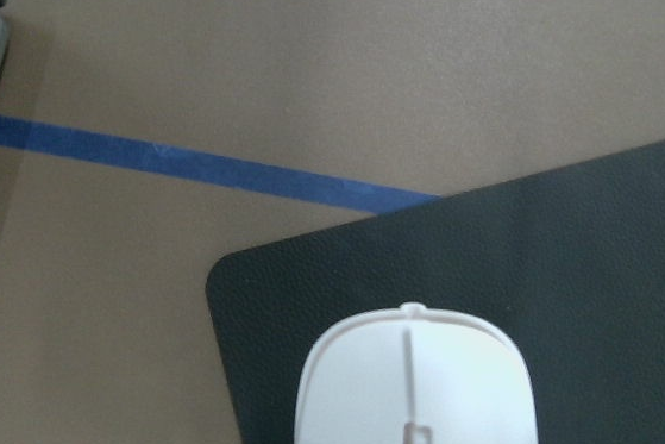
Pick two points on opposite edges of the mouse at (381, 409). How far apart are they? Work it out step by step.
Real span ~ 6.6 cm
Opposite edges: (296, 409), (534, 409)
Apparent span = 534 - 296 = 238 px
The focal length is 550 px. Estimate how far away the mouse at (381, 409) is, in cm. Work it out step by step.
Distance from the camera = focal length * real span / apparent span = 550 * 6.6 / 238 = 15.3 cm
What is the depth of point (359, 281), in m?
0.183
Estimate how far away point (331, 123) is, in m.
0.191
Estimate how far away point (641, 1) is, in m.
0.208
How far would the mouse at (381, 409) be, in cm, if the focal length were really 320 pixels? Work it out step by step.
Distance from the camera = focal length * real span / apparent span = 320 * 6.6 / 238 = 8.9 cm
